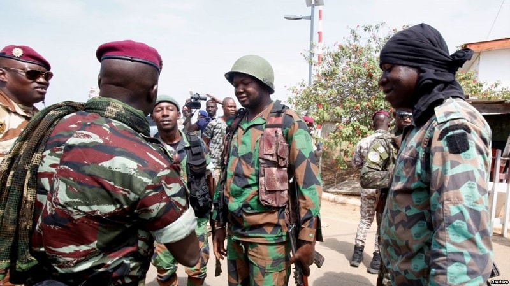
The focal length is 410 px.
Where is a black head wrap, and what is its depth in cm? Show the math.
Pixel: (428, 64)
Edge pixels: (407, 29), (443, 100)
Size in pixels = √((443 - 407)² + (100 - 29)²) = 80 px
True size ≈ 35.0 cm
Depth = focal length × true size / size in pixels = 410 × 35.0 / 80 = 179.4 cm
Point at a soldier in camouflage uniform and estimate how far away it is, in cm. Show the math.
Pixel: (367, 195)
Edge pixels: (367, 270), (373, 113)
Size in pixels = √((373 - 367)² + (270 - 113)²) = 157 px
True size ≈ 156.6 cm
Depth = focal length × true size / size in pixels = 410 × 156.6 / 157 = 409.0 cm
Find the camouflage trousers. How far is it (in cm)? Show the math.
Pixel: (366, 216)
Edge pixels: (364, 244), (369, 188)
Size in pixels = √((369 - 364)² + (244 - 188)²) = 56 px
True size ≈ 56.0 cm
Depth = focal length × true size / size in pixels = 410 × 56.0 / 56 = 410.0 cm
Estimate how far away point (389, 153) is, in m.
3.522
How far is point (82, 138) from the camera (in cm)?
155.4
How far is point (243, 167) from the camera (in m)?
2.596
